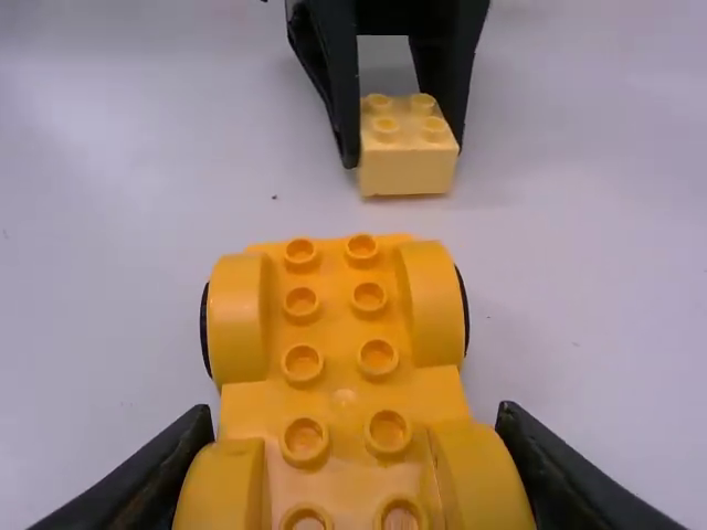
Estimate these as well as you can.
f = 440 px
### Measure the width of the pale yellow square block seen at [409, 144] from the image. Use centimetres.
3.2 centimetres.

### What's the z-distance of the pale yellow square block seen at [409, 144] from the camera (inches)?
5.7 inches.

